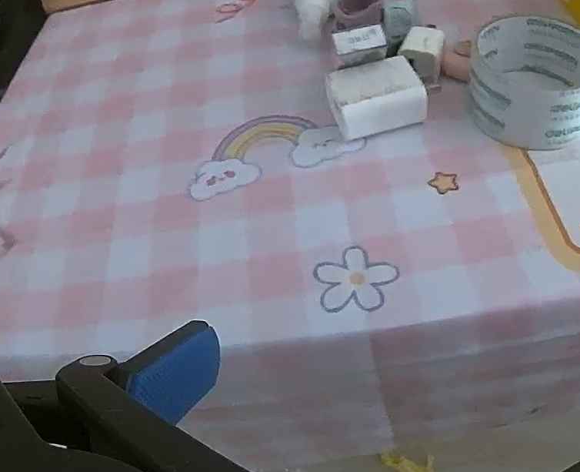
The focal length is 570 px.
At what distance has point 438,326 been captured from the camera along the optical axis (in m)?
0.258

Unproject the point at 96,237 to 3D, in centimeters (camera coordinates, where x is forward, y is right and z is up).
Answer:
(32.1, -11.3, -0.2)

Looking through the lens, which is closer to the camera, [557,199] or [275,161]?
[557,199]

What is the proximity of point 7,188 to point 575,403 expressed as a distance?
1.273ft

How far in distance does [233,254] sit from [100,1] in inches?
13.83

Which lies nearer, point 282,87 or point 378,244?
point 378,244

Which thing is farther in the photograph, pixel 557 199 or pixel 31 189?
pixel 31 189

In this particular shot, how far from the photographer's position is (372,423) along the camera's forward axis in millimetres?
308

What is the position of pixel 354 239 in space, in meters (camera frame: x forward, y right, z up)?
(0.293, 0.033, -0.002)

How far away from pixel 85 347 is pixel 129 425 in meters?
0.213

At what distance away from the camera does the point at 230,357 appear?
0.267 metres

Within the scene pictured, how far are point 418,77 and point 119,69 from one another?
0.777 ft

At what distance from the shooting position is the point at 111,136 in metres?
0.375

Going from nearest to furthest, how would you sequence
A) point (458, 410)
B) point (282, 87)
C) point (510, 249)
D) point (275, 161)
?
point (510, 249) < point (458, 410) < point (275, 161) < point (282, 87)

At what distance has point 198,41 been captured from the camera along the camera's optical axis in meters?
0.433

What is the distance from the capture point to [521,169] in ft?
0.995

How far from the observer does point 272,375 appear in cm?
27.5

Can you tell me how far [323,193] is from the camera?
314 mm

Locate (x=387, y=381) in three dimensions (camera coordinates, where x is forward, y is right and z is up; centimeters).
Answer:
(28.1, 4.7, -7.4)

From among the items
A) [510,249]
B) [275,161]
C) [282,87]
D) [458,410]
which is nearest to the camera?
[510,249]

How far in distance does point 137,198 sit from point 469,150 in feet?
0.649

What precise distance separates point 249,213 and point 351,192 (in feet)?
0.186

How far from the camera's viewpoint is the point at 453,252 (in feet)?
0.911
